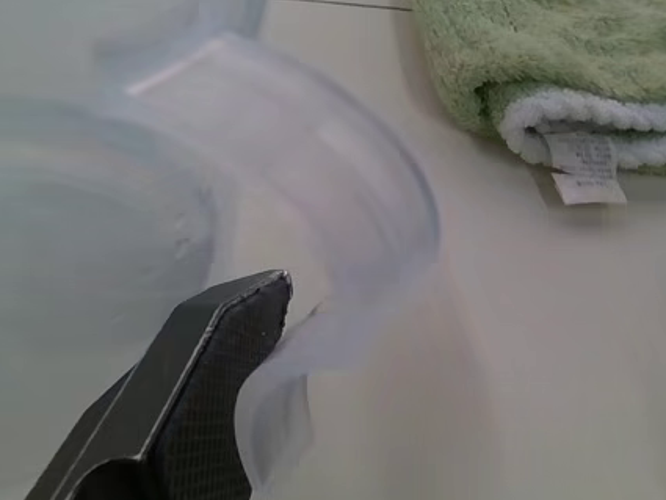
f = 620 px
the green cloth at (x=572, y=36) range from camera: 23.1 cm
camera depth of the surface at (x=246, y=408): 7.9 cm
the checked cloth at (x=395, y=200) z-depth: no checked cloth in view
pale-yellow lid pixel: not found
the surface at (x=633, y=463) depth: 15.0 cm
